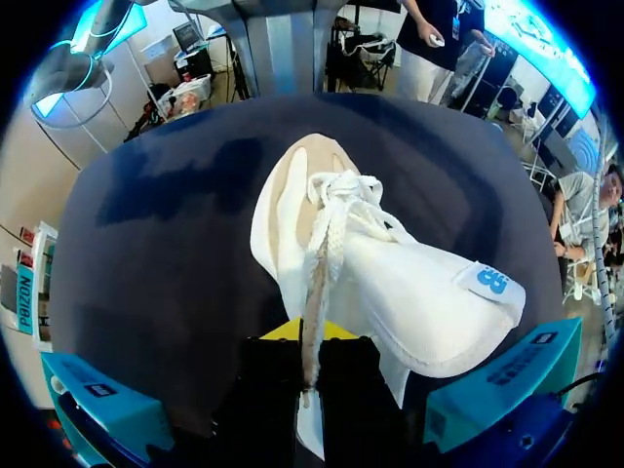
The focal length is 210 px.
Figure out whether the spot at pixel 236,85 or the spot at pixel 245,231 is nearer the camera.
The spot at pixel 245,231

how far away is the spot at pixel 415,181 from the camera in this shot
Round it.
0.32 m

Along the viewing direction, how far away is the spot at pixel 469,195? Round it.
0.32 m

